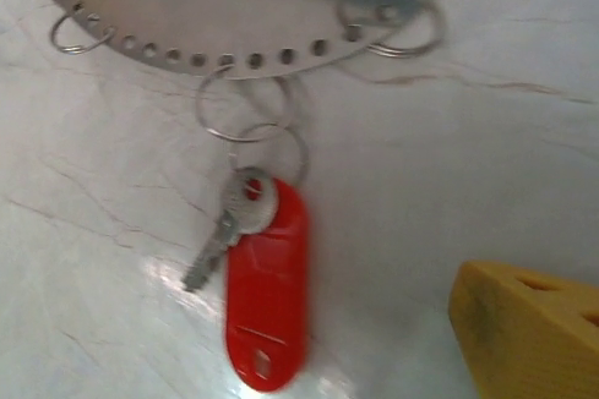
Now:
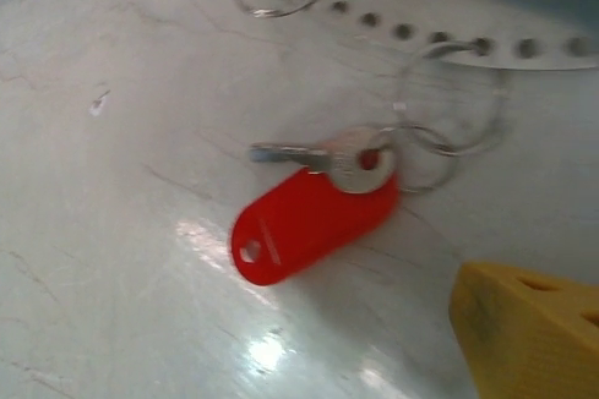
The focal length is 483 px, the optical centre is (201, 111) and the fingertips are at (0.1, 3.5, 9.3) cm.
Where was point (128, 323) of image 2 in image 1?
out of view
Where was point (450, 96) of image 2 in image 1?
[217, 105]
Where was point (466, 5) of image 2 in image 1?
[215, 31]
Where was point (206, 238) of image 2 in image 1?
[51, 252]
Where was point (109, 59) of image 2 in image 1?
out of view
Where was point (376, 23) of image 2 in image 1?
[156, 51]
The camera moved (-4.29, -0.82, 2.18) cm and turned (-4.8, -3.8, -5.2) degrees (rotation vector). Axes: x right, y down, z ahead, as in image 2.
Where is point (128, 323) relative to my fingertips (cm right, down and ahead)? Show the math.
Same point in image 1: out of view, so can't triangulate
Depth ~ 15.3 cm
Right of the camera = (x - centre x) * depth / focal length = (128 - 201) * 15.3 / 483 = -2.3 cm
Down from the camera = (y - centre y) * depth / focal length = (323 - 111) * 15.3 / 483 = 6.7 cm
From the fingertips = (right, down, depth) - fingertips = (-2.3, 6.7, 15.3) - (0.1, 3.5, 9.3) = (-2.4, 3.2, 6.0) cm
Between the fingers? no
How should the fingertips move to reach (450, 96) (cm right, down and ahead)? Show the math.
Same point in image 1: (217, 105)
Lens distortion: small
Without the rotation = (217, 105) rotated by (4.8, 3.8, 5.2) degrees = (252, 67)
Disparity in x = 252 - 450 = -198 px
Pixels from centre = 252 - 201 = 51 px
Depth = (focal length * move right - pixels from centre * move ahead) / disparity = (483 * (-4.29) - 51 * 2.18) / (-198) = (-2072.07 - 111.18) / (-198) = -2183.25 / (-198) = 11.0 cm
Right of the camera = (x - centre x) * depth / focal length = (450 - 201) * 11.0 / 483 = 5.7 cm
Down from the camera = (y - centre y) * depth / focal length = (96 - 111) * 11.0 / 483 = -0.3 cm
From the fingertips = (right, down, depth) - fingertips = (5.7, -0.3, 11.0) - (0.1, 3.5, 9.3) = (5.6, -3.8, 1.7) cm
Between the fingers? no
